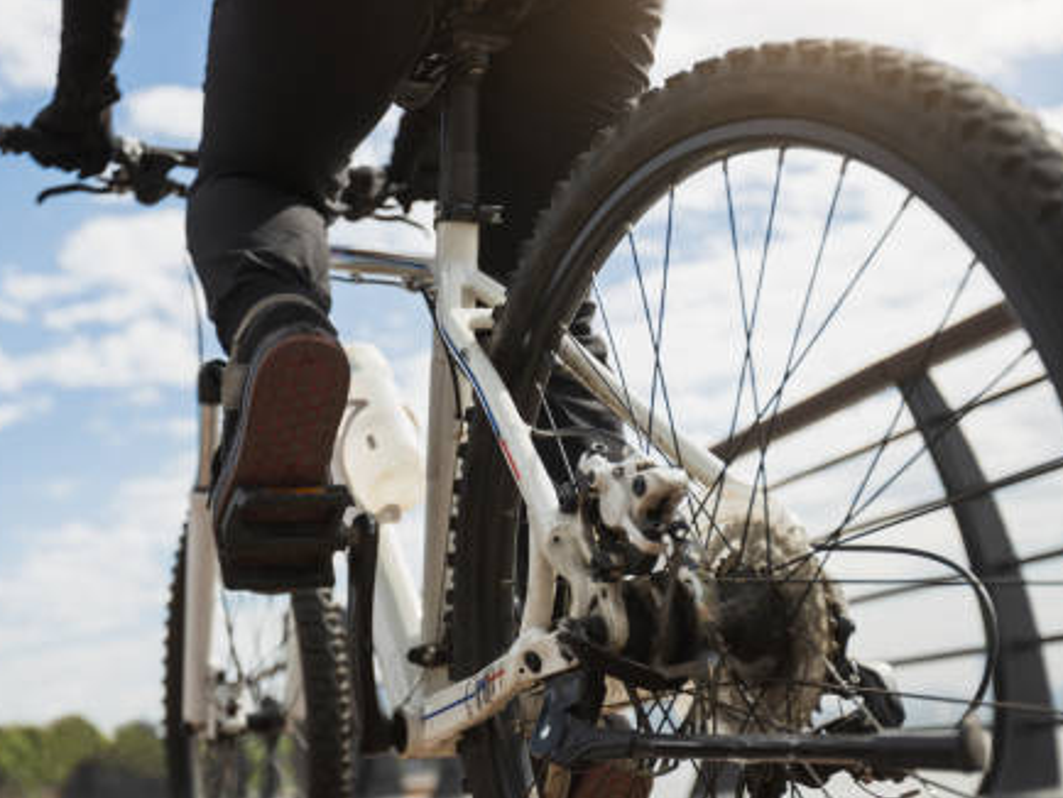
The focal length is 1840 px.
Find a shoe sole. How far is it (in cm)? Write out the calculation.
Location: (287, 417)
Edges: (219, 520), (326, 336)
Size in the image = sqrt((326 - 219)^2 + (520 - 336)^2) = 213 px
True size ≈ 17.7 cm
Depth = focal length * true size / size in the image = 1840 * 17.7 / 213 = 152.9 cm
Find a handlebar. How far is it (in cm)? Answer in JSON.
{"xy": [162, 160], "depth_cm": 219.3}
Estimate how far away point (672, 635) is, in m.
1.338
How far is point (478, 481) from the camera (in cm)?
159.9
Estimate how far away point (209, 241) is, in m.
1.609
